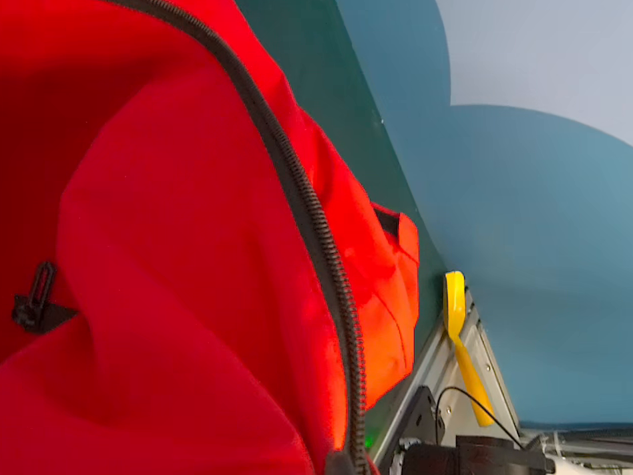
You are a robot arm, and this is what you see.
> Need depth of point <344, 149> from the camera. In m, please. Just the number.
0.518
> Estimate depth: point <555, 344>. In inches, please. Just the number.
28.7
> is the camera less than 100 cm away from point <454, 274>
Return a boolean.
true
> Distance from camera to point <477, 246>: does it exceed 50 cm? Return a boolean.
true
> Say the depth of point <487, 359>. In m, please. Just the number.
0.756
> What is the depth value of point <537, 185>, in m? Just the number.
0.611
